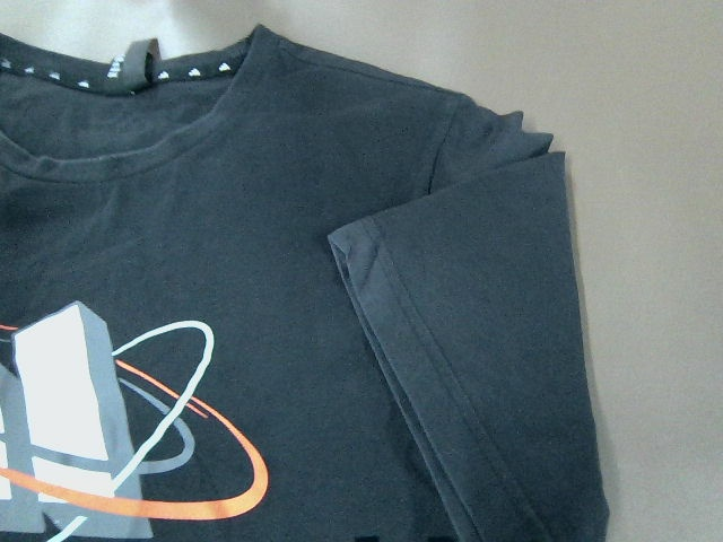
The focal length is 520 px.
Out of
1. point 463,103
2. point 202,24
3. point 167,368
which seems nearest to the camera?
point 167,368

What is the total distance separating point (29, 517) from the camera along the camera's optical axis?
0.241 metres

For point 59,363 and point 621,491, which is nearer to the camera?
point 621,491

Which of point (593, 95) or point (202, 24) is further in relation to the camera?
point (202, 24)

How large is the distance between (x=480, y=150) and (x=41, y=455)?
0.931ft

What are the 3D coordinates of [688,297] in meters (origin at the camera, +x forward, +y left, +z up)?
(0.272, -0.170, -0.015)

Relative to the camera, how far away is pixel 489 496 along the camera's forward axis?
0.764ft

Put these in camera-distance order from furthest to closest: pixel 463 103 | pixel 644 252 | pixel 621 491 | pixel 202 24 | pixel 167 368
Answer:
1. pixel 202 24
2. pixel 463 103
3. pixel 644 252
4. pixel 167 368
5. pixel 621 491

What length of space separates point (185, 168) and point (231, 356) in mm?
122

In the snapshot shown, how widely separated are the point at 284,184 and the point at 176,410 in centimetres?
13.7

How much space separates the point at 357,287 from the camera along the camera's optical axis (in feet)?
0.895

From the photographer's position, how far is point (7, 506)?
0.798ft

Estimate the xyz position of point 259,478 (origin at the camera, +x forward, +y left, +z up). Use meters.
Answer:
(0.241, 0.048, -0.096)

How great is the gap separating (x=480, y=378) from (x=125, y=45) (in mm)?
337

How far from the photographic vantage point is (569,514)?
0.232 metres

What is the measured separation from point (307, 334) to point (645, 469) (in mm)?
171

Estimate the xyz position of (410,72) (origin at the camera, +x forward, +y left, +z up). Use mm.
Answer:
(351, -32, 132)

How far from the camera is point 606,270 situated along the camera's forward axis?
11.15 inches

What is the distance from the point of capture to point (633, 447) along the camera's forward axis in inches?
9.66

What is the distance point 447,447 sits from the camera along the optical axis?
240mm

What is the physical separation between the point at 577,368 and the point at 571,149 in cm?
13.6

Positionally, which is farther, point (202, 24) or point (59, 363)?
point (202, 24)

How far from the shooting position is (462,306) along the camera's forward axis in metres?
0.277
